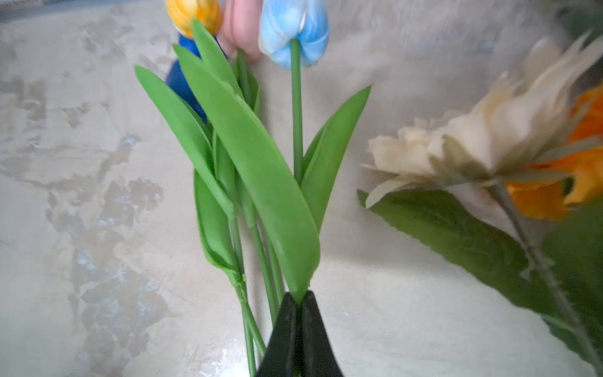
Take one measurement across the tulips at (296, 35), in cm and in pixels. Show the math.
True size: about 3.4 cm
Opposite edges: (258, 35), (328, 35)
Apparent size = 328 - 258 = 70 px
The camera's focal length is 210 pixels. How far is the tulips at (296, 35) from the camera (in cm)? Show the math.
Depth = focal length * true size / apparent size = 210 * 3.4 / 70 = 10.2 cm
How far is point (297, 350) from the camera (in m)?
0.071
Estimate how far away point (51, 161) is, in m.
0.209
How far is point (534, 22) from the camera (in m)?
0.142
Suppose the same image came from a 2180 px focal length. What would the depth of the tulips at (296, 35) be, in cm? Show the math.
Depth = focal length * true size / apparent size = 2180 * 3.4 / 70 = 105.9 cm
